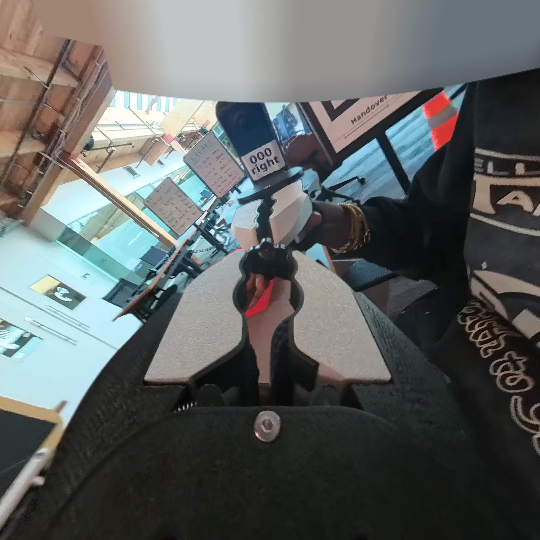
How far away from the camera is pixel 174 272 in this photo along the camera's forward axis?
3779mm

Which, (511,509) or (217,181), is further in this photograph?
(217,181)

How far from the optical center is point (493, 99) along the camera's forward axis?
0.585 feet

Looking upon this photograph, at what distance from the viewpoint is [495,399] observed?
0.639ft

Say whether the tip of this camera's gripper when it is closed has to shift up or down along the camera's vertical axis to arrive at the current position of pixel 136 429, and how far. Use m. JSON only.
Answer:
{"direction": "down", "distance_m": 0.046}

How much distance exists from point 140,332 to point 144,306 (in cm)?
286.3

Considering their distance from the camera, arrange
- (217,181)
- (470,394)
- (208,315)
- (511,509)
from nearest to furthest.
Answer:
(208,315)
(511,509)
(470,394)
(217,181)

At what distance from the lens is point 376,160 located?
231.9 centimetres

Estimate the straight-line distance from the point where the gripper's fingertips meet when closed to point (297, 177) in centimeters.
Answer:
10.8

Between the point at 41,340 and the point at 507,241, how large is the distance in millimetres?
5568

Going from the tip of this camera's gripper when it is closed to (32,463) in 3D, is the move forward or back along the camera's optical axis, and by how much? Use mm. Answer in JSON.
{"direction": "forward", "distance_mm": 274}

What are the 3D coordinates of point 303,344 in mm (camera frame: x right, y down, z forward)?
(11, 24, 72)

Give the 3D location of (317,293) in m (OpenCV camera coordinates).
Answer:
(0.019, 0.009, 0.093)

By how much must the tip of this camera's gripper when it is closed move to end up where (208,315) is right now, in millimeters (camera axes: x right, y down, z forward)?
(-22, 26, -61)

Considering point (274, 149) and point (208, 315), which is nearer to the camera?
point (208, 315)

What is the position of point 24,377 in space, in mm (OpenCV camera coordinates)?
(-3723, 1638, 3441)

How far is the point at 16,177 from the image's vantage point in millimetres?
4070

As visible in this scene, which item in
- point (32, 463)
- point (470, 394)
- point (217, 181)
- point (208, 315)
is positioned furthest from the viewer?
point (217, 181)

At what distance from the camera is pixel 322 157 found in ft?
6.248

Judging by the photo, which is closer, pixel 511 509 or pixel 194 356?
pixel 194 356

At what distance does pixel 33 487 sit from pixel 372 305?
2.382 ft

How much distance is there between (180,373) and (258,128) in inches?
8.83

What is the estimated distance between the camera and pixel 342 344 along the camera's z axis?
72 mm

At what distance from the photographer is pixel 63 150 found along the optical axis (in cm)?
388.4

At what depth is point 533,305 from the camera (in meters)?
0.167

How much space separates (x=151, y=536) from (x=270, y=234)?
0.130 meters

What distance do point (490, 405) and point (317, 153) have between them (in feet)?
6.683
